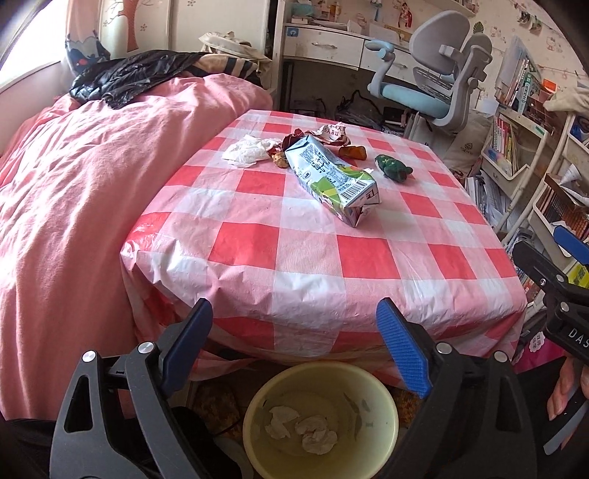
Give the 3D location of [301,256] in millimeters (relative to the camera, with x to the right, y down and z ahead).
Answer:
(7, 14, 194)

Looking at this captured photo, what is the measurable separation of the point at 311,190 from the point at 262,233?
0.078 m

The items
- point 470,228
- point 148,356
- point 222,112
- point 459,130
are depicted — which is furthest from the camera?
point 459,130

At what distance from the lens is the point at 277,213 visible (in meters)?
0.233

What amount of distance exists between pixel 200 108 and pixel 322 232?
365 millimetres

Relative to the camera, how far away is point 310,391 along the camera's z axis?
1.320ft

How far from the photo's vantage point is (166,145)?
0.914ft

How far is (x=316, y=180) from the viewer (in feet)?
0.770

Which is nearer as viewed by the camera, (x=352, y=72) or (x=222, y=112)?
(x=222, y=112)

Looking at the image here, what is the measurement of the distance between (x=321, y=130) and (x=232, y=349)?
35.2 centimetres

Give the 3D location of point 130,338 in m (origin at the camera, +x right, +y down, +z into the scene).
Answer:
(-0.174, 0.106, 0.181)

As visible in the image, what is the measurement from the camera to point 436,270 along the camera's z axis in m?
0.198

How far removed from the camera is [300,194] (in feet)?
0.864

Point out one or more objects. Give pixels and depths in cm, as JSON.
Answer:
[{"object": "carton", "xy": [331, 175], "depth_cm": 22.7}, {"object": "table", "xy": [368, 258], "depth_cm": 20.2}, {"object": "bin", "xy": [383, 401], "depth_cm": 25.2}]

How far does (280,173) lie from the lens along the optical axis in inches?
11.55

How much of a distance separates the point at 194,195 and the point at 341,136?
25.1cm

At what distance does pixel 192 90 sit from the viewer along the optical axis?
0.436 m
